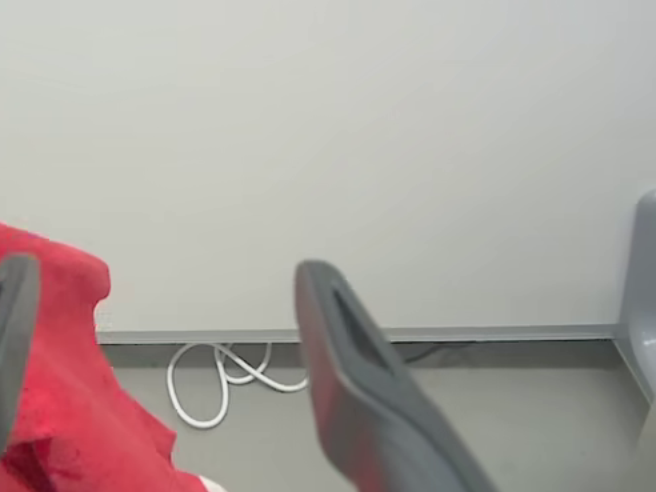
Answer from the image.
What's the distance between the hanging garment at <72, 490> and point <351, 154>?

About 54.0 cm

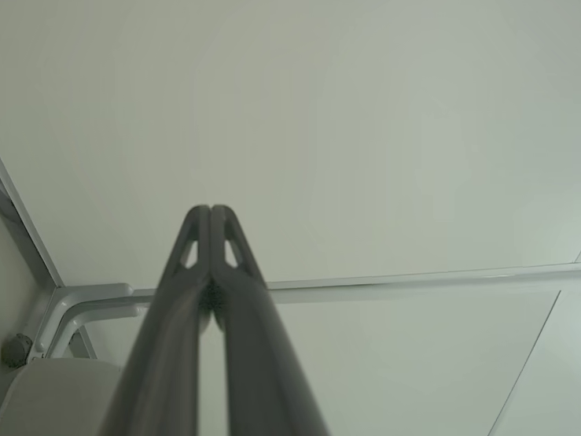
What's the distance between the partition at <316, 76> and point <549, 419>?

About 137.8 cm

